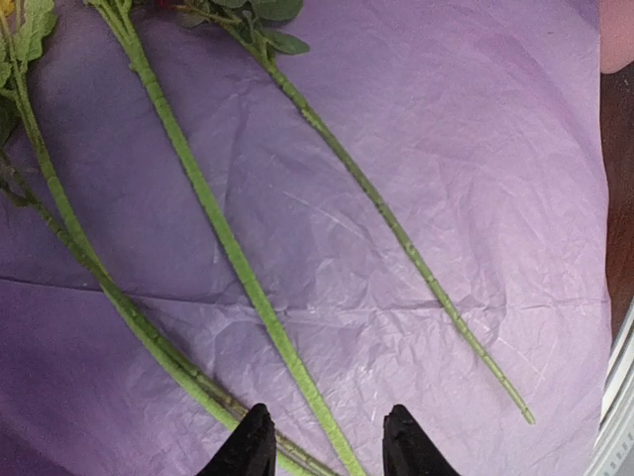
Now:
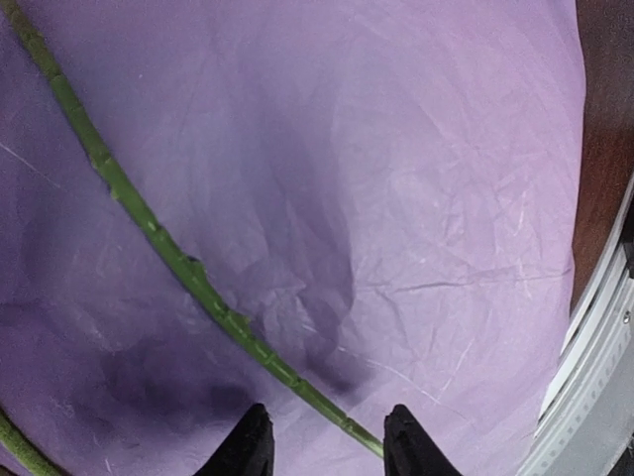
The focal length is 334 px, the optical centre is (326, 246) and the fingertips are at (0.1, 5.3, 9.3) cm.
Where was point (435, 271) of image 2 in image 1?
[538, 299]
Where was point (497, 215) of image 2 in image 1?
[564, 272]
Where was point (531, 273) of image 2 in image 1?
[583, 301]
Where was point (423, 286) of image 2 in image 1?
[533, 306]
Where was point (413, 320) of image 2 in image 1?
[529, 326]
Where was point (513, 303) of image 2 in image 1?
[576, 318]
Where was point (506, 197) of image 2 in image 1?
[567, 263]
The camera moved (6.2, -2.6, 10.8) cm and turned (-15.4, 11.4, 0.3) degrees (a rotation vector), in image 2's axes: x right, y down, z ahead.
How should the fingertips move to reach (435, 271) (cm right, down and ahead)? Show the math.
Match in image 1: (538, 299)
Lens distortion: too large to triangulate
Depth ≈ 9.3 cm
Right of the camera ≈ 3.2 cm
Down from the camera ≈ 0.7 cm
Offset = (right, down, depth) - fingertips = (3.2, 0.7, 9.3) - (0.1, 5.3, 9.3) = (3.1, -4.6, 0.0) cm
Would closing now pinch that exact spot? no
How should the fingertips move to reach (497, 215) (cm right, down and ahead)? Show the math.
Match in image 1: (564, 272)
Lens distortion: too large to triangulate
Depth ≈ 9.4 cm
Right of the camera ≈ 5.3 cm
Down from the camera ≈ -1.0 cm
Offset = (right, down, depth) - fingertips = (5.3, -1.0, 9.4) - (0.1, 5.3, 9.3) = (5.2, -6.3, 0.1) cm
Would closing now pinch that exact spot? no
